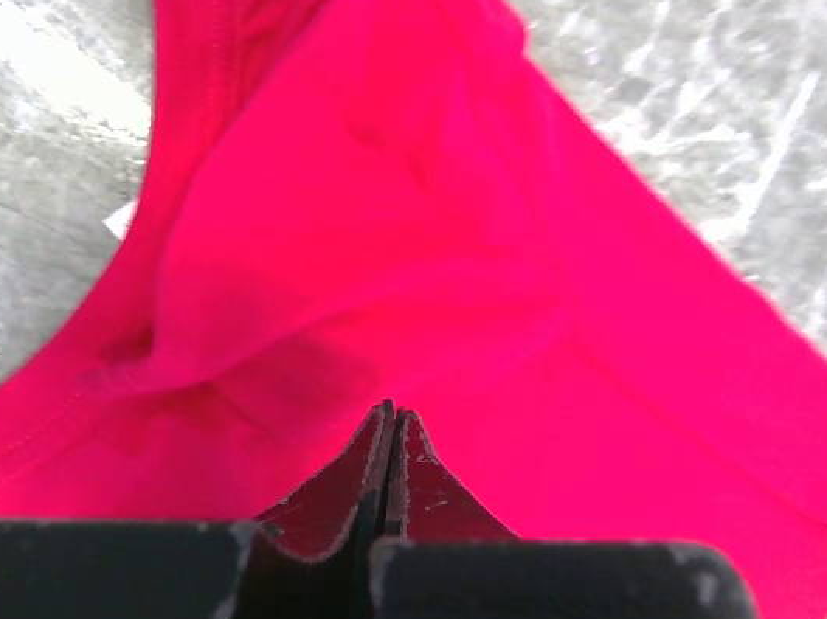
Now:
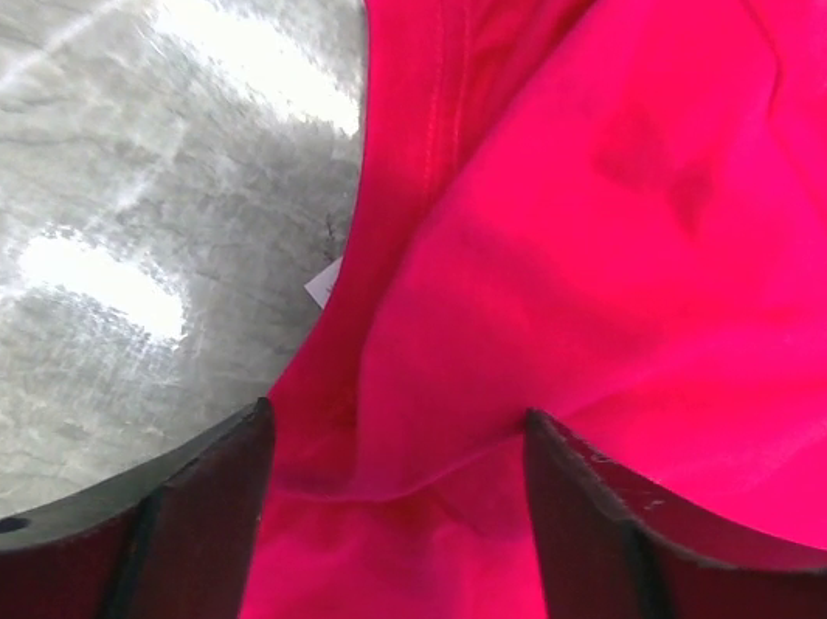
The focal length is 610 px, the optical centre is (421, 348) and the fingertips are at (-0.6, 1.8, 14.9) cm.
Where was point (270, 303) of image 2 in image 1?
[71, 235]
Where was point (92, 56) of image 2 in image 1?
out of view
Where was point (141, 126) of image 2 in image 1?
out of view
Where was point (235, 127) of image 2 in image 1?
[32, 77]
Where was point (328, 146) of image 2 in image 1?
[121, 101]
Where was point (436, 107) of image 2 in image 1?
[215, 76]
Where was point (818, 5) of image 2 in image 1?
[491, 23]
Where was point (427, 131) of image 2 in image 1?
[208, 93]
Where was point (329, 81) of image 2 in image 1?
[122, 46]
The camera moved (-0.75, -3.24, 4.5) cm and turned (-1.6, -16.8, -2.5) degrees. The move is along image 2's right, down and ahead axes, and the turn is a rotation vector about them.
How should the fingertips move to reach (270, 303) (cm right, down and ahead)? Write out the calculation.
Match in image 1: (71, 235)
Lens distortion: small
Corrected for the turn = (71, 235) rotated by (1.6, 16.8, 2.5) degrees = (283, 221)
Disparity in y = 221 - 303 = -82 px
Pixels from centre = 221 - 348 = -127 px
Depth = (focal length * move down - pixels from centre * move ahead) / disparity = (610 * (-3.24) - (-127) * 4.5) / (-82) = (-1976.4 - (-571.5)) / (-82) = -1404.9 / (-82) = 17.1 cm
Right of the camera = (x - centre x) * depth / focal length = (270 - 421) * 17.1 / 610 = -4.2 cm
Down from the camera = (y - centre y) * depth / focal length = (303 - 348) * 17.1 / 610 = -1.3 cm
Offset = (right, down, depth) - fingertips = (-4.2, -1.3, 17.1) - (-0.6, 1.8, 14.9) = (-3.6, -3.1, 2.2) cm
Would the fingertips close on that exact spot? no
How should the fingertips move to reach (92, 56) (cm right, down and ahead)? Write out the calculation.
Match in image 1: out of view, so can't triangulate
Depth by eye ~ 14.3 cm
Right of the camera ~ -7.8 cm
Down from the camera ~ -7.0 cm
Offset = (right, down, depth) - fingertips = (-7.8, -7.0, 14.3) - (-0.6, 1.8, 14.9) = (-7.2, -8.8, -0.6) cm
Would the fingertips close on that exact spot? no
